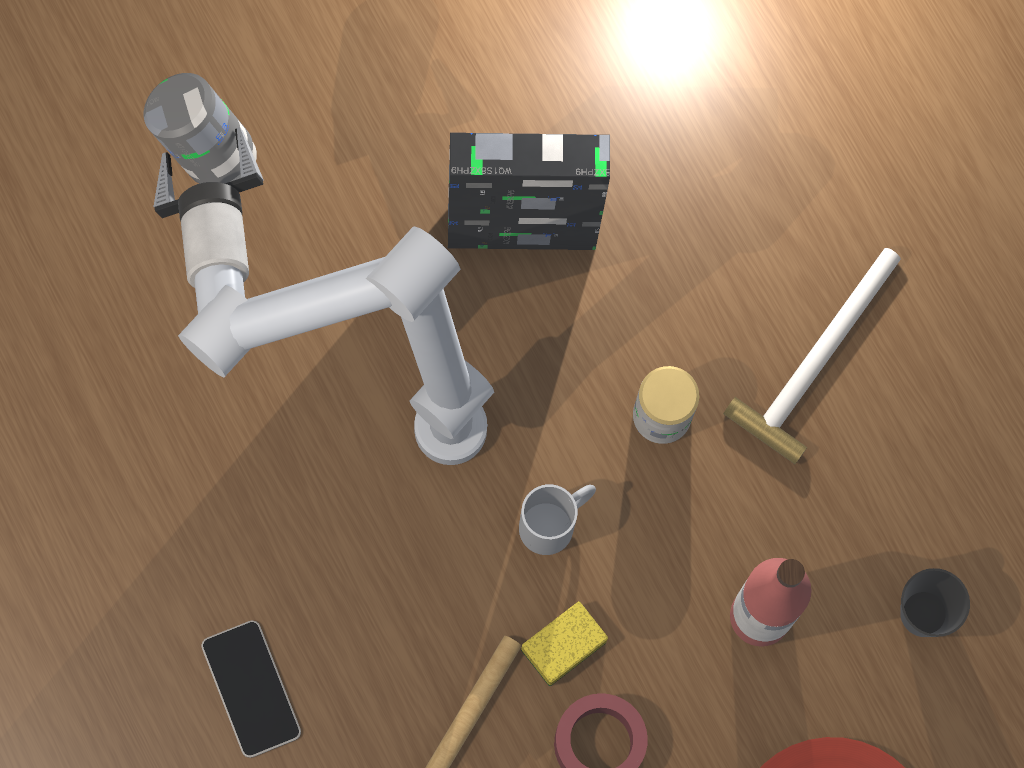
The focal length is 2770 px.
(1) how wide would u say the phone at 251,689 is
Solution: Maybe 0.07m.
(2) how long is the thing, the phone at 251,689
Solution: 0.16m or so.
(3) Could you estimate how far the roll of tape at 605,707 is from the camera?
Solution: 3.34m from the camera.
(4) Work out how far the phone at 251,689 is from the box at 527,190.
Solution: It comes to 0.69m.
